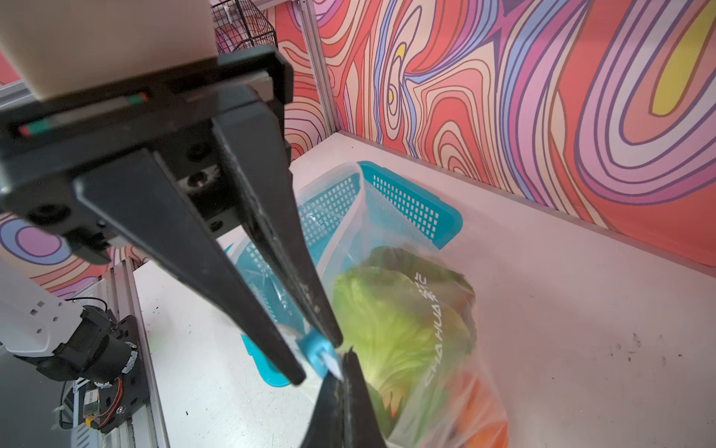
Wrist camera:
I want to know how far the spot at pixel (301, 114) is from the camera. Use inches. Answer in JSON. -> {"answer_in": 33}
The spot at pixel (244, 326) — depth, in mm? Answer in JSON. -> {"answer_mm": 74}
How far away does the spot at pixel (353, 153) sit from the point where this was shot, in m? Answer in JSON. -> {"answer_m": 0.78}
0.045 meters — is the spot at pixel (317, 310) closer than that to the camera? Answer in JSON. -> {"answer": false}
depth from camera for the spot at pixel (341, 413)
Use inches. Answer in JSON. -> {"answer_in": 3}
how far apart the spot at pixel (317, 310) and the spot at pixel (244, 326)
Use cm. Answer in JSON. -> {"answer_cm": 2}
